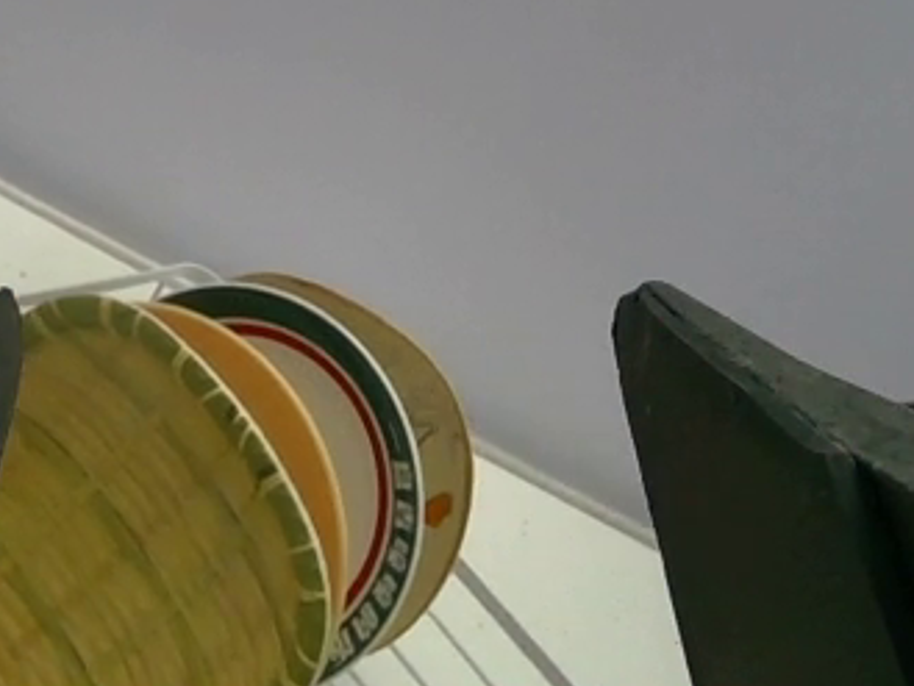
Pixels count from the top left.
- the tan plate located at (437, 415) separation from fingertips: 392 millimeters
